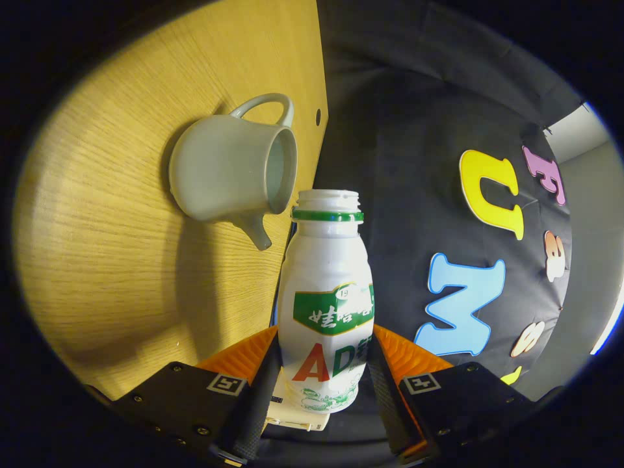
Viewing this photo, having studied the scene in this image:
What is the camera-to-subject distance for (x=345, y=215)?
9.8 centimetres

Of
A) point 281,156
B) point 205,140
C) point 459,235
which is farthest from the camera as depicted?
point 459,235

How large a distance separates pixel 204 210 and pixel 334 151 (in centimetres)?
54.8

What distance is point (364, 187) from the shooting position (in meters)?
0.568

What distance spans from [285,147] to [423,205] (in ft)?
1.686

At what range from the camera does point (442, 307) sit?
436 millimetres

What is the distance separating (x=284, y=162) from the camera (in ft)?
0.376

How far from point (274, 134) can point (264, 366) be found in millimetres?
121

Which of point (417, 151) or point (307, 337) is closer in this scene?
point (307, 337)

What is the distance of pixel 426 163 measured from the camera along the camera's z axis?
1.733ft

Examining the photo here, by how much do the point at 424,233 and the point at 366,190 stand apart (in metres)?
0.210

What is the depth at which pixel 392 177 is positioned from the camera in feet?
1.804

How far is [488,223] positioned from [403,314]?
394 millimetres

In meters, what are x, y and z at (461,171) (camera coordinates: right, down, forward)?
(0.448, -0.222, 0.488)

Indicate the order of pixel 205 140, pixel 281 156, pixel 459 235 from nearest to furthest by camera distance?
pixel 205 140, pixel 281 156, pixel 459 235

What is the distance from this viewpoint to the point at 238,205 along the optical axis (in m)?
0.088

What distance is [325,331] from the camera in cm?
9.0

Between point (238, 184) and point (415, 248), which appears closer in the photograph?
point (238, 184)

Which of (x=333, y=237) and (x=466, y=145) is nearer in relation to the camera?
(x=333, y=237)

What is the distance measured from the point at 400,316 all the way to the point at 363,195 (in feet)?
1.261

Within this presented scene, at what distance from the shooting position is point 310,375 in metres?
0.096

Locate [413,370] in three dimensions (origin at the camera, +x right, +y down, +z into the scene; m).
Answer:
(0.047, 0.073, 0.069)

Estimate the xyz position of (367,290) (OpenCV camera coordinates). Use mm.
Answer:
(28, 33, 100)
